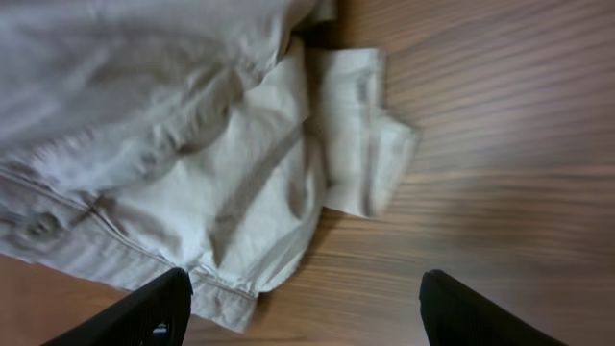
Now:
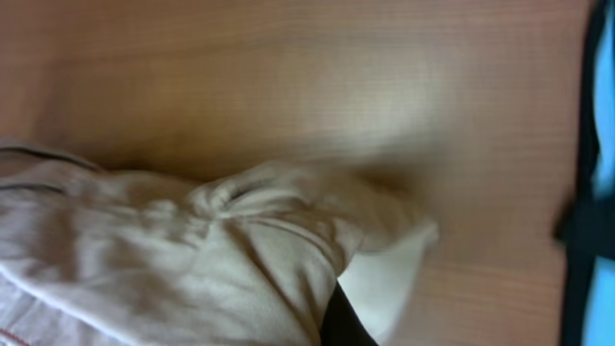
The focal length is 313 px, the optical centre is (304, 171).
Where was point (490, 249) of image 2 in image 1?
out of view
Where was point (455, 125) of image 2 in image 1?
out of view
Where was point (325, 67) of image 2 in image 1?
out of view
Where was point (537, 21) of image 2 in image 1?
out of view
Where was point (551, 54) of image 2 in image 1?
out of view
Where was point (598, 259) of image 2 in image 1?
out of view
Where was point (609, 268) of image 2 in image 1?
out of view
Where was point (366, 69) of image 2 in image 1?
out of view
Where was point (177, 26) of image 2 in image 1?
out of view
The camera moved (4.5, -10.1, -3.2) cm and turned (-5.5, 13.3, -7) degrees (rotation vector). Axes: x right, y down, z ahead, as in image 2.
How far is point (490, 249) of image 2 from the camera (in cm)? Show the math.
Same point in image 1: out of view, so can't triangulate
Estimated depth: about 26.8 cm
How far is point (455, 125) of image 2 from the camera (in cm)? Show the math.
Same point in image 1: out of view, so can't triangulate
Estimated depth: about 26.9 cm
